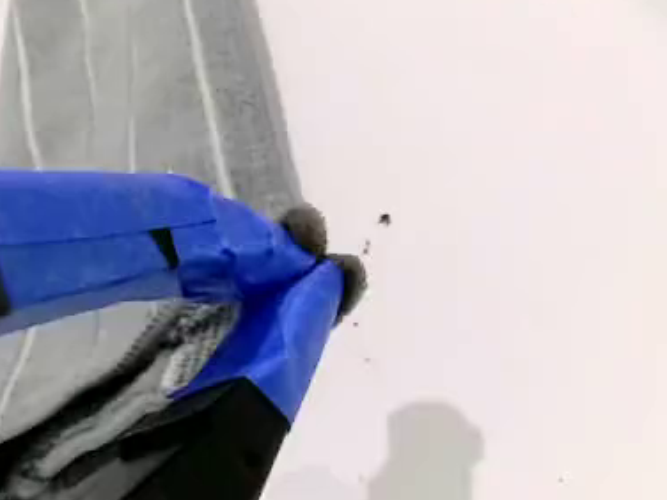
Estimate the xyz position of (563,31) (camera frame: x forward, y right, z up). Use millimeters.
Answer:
(171, 51, 48)

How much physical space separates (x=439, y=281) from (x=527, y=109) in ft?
0.139

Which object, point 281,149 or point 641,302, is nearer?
point 641,302

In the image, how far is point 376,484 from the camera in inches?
6.33

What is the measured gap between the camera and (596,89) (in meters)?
0.162

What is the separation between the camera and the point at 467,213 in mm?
171

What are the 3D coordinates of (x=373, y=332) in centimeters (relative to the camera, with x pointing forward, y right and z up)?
(17.5, 0.9, -1.8)

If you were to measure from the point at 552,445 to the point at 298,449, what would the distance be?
0.056 metres

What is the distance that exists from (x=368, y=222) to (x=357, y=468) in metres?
0.054

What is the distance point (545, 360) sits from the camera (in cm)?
15.0

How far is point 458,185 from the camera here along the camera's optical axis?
0.174 m

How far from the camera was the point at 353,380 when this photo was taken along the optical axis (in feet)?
0.568

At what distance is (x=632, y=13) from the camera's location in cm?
16.3

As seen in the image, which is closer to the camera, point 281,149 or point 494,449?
point 494,449

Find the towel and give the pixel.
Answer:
(130,29)

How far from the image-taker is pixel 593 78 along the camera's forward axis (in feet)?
0.537

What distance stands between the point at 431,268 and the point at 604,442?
5.0 cm
